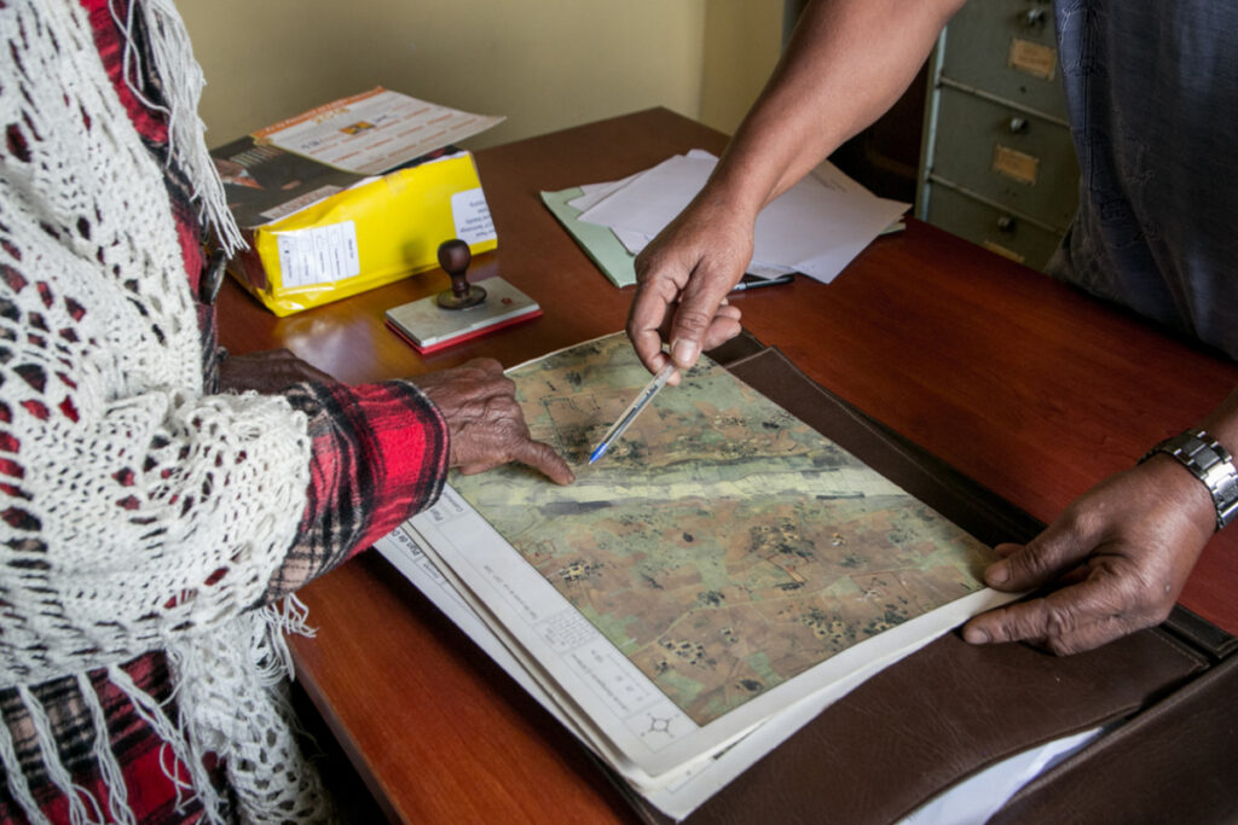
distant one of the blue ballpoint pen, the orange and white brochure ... The orange and white brochure
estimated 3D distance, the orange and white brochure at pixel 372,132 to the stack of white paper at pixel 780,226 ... 41.6cm
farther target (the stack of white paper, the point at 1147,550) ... The stack of white paper
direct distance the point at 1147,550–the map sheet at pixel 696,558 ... 28.0cm
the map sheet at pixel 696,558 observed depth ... 90.6cm
